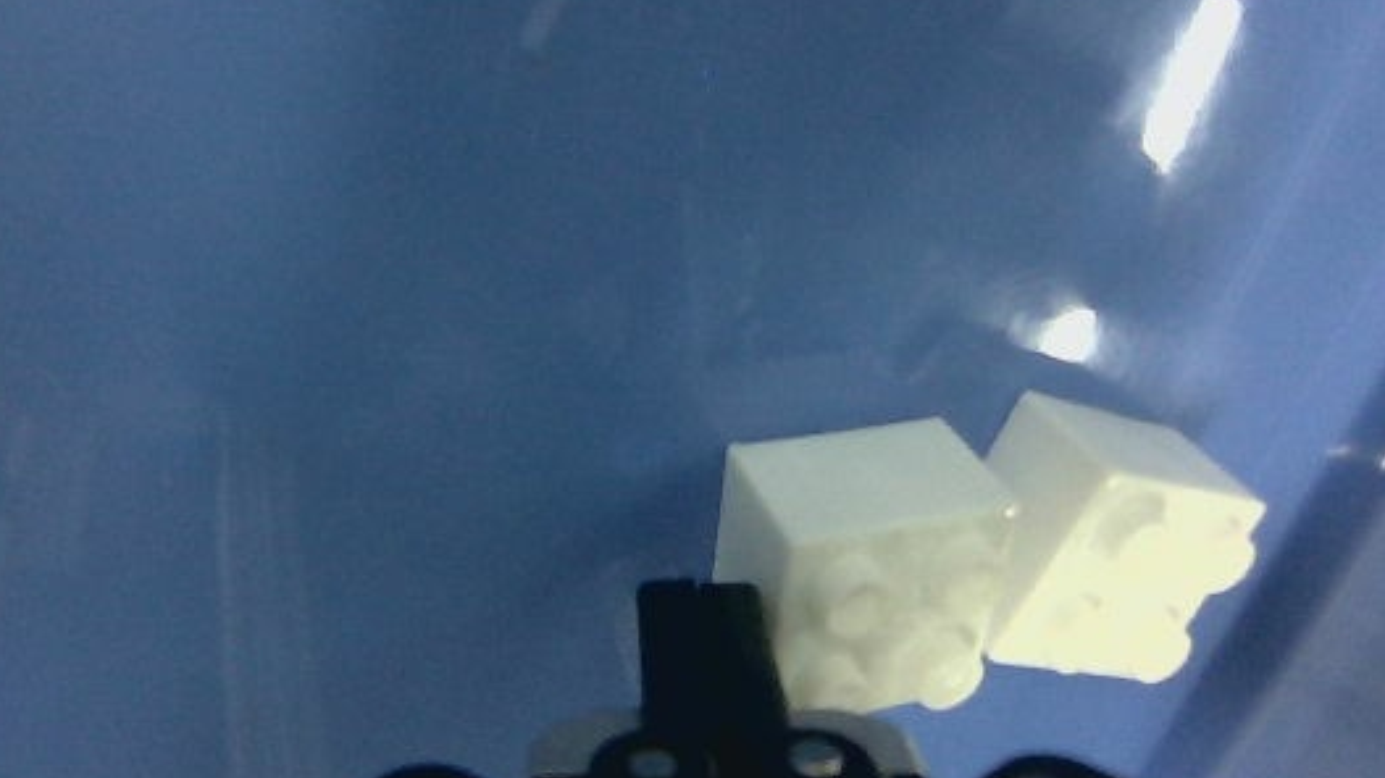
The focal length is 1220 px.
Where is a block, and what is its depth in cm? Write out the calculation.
Pixel: (865, 532)
Endpoints: (716, 565), (1002, 565)
Apparent size = 1002 - 716 = 286 px
Real size: about 3.6 cm
Depth = focal length * real size / apparent size = 1220 * 3.6 / 286 = 15.4 cm
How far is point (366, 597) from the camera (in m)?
0.152
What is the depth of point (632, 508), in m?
0.160
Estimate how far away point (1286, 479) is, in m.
0.202
